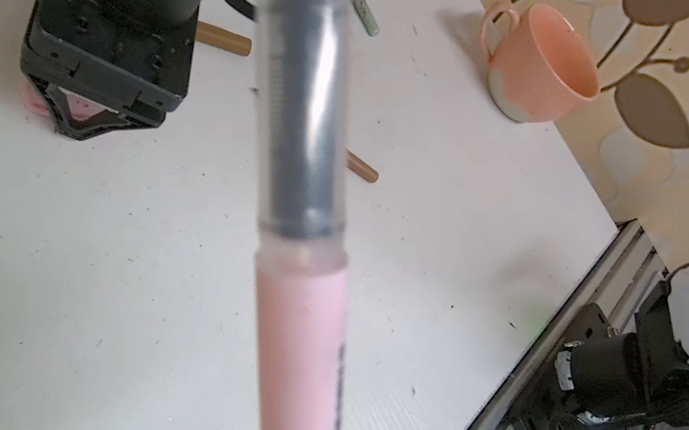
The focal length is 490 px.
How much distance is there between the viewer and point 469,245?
46.8 centimetres

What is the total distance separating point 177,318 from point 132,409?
5.4 cm

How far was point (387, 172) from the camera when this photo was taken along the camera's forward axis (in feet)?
1.444

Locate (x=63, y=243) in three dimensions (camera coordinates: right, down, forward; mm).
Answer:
(-159, 15, 259)

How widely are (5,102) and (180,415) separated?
0.649ft

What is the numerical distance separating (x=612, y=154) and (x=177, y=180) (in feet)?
1.987

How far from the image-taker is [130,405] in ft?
0.811

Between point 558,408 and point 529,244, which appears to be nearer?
point 558,408

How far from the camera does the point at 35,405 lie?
0.729ft

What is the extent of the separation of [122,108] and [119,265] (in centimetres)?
9.2

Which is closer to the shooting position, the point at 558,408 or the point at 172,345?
the point at 172,345

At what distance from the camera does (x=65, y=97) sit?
0.251 metres

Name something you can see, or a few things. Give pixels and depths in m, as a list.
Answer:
- pen [298, 359]: 0.058 m
- cup [540, 65]: 0.528 m

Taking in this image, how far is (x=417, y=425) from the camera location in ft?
1.158

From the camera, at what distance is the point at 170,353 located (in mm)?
270

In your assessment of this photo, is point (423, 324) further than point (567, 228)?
No

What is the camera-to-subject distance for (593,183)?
0.721 meters

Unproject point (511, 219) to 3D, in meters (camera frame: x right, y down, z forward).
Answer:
(0.169, 0.007, 0.525)
